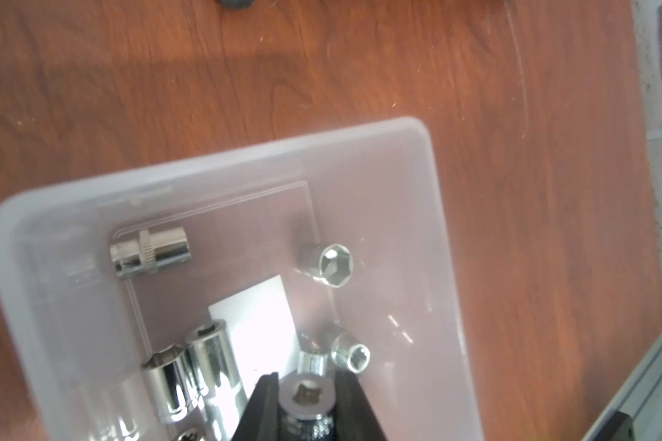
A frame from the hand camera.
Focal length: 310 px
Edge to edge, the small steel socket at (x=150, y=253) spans 1.6 cm.
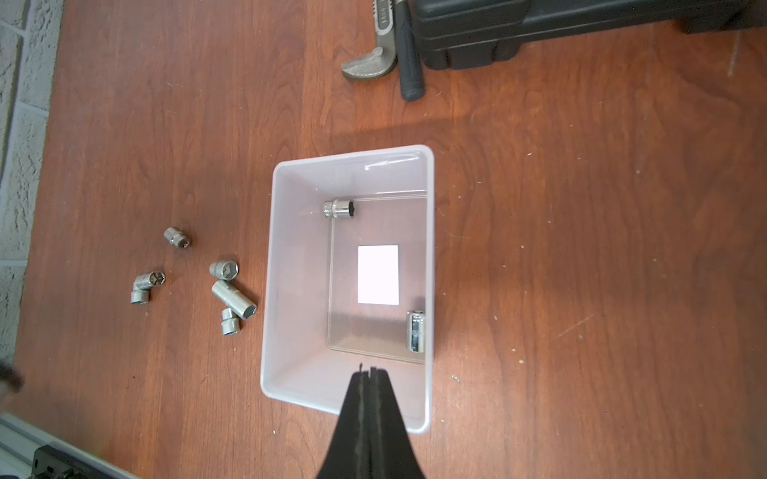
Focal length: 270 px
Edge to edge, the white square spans 3.4 cm.
